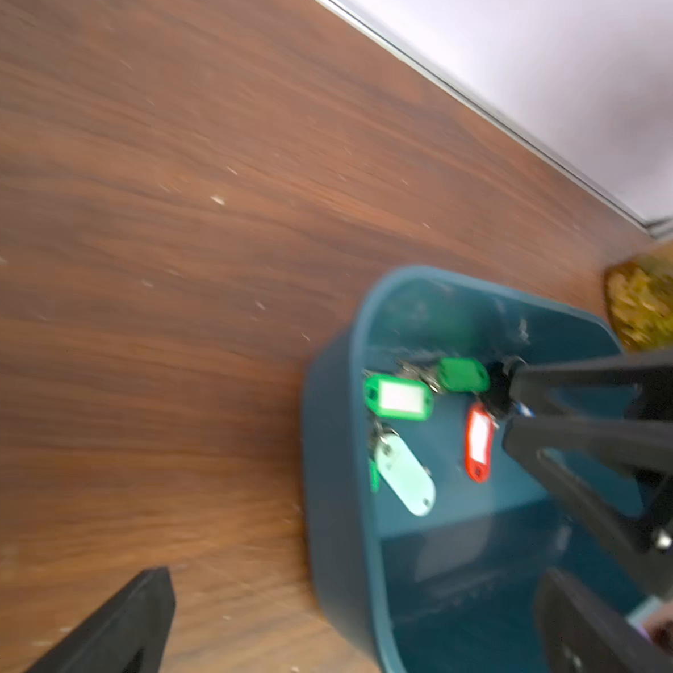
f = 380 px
Q: Lateral offset, tool tip to the red tag at <480, 423>?
A: 0.089 metres right
Q: How much more must the gripper move forward for its fingers to be level with the red tag at <480, 423>?
A: roughly 0.147 metres
